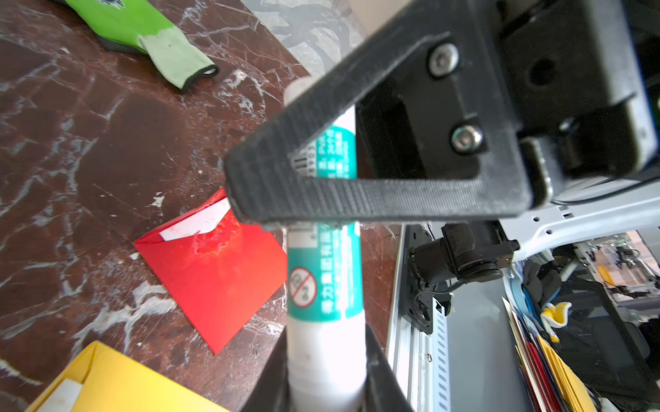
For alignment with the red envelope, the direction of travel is left.
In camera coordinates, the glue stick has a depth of 6.2 cm.
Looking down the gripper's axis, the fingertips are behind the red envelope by 10.9 cm.
